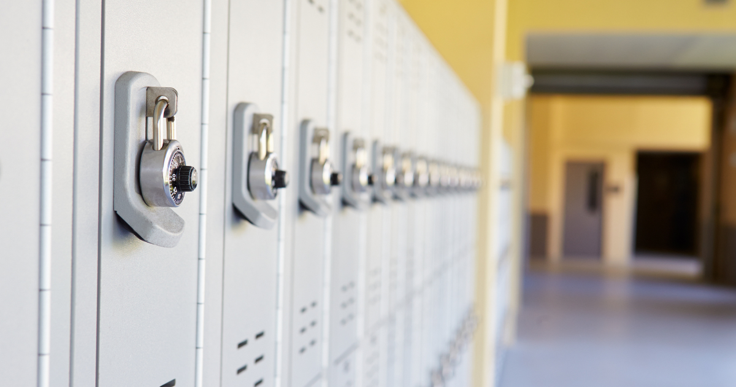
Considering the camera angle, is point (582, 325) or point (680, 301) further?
point (680, 301)

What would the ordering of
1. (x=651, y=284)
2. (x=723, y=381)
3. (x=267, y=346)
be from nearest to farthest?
(x=267, y=346), (x=723, y=381), (x=651, y=284)

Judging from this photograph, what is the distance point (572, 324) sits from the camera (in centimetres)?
823

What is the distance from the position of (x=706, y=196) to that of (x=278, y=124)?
1383 centimetres

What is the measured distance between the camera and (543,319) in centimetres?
858

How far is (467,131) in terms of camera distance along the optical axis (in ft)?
10.8

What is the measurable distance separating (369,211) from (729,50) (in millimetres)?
9306

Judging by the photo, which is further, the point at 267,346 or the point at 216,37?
the point at 267,346

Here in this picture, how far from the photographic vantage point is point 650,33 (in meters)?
7.82

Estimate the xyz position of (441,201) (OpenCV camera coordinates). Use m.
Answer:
(0.29, 0.03, 2.56)

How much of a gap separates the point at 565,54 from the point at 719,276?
237 inches

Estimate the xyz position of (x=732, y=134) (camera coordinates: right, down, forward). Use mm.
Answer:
(6670, -1071, 11930)

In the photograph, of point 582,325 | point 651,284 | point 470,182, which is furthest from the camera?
point 651,284

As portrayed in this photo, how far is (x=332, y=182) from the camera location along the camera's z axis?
40.4 inches

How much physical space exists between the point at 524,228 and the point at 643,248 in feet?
36.9

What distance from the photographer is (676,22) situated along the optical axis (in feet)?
25.3

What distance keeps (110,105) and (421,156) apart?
154 cm

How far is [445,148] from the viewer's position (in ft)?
8.59

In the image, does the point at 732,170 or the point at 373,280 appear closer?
the point at 373,280

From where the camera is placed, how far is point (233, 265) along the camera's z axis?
76cm

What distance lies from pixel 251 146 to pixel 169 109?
0.76 feet

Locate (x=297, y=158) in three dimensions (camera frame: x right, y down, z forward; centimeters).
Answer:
(-11, -5, 98)

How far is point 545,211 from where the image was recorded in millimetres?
15812
